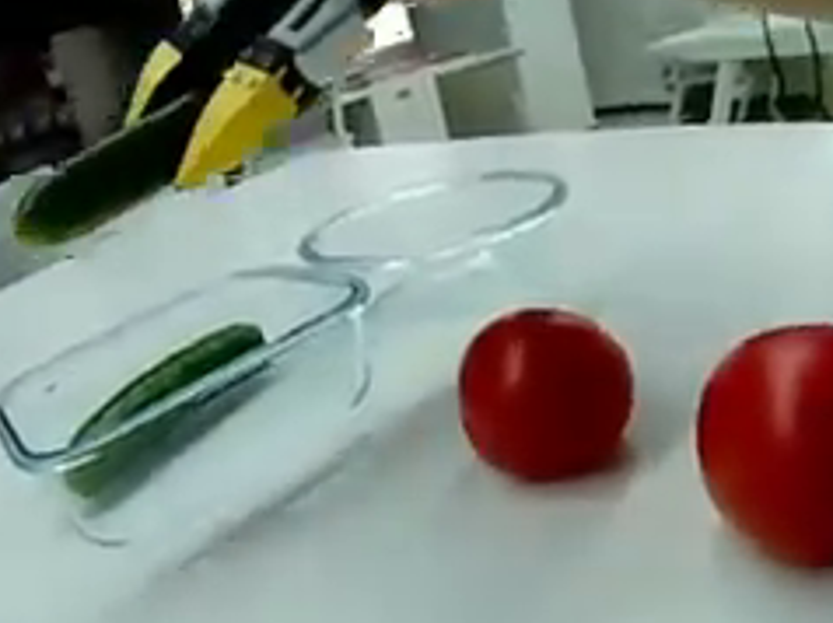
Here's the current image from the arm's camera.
Pretend the robot grabs the dark green cucumber seen at x=131, y=162 and brings it to the red tomato seen at x=544, y=372. Does the gripper carry it left or right in the frame?

right

Is the red tomato seen at x=544, y=372 less broad than 3.5 cm?

no

Say whether the dark green cucumber seen at x=131, y=162 appears up or down from the red tomato seen at x=544, y=372 in the image.

up

